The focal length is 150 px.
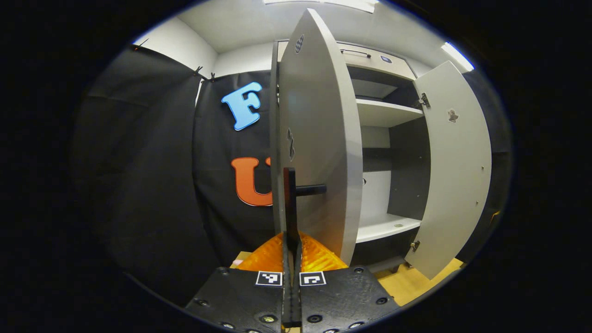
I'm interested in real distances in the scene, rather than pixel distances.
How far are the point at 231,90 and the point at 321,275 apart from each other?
992 mm

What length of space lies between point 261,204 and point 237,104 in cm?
64.7

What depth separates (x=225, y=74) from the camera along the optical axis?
0.802m

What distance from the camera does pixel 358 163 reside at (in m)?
0.109

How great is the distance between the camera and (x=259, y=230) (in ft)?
2.441

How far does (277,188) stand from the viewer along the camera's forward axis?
0.299 metres

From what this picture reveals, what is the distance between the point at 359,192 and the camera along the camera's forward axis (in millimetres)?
110

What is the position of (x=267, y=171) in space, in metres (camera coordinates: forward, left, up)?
(0.735, 0.136, -0.019)

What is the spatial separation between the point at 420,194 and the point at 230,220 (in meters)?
0.907

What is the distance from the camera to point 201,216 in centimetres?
72.1

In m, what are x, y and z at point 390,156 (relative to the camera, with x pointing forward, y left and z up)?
(0.561, -0.426, 0.063)

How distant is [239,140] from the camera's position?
28.88 inches

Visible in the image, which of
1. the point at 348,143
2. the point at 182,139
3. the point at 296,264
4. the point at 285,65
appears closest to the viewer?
the point at 296,264

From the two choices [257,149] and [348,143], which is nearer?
[348,143]

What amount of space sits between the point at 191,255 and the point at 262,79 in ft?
4.140

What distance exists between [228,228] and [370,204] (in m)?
0.769

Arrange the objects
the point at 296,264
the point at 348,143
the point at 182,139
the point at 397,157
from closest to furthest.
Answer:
the point at 296,264
the point at 348,143
the point at 397,157
the point at 182,139

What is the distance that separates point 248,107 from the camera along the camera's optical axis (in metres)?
0.731

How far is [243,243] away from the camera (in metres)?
0.745

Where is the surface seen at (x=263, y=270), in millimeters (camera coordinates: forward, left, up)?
(75, 21, -77)

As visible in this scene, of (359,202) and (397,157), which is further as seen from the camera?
(397,157)

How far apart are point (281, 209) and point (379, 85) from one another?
0.572m

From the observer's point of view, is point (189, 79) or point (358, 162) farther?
point (189, 79)
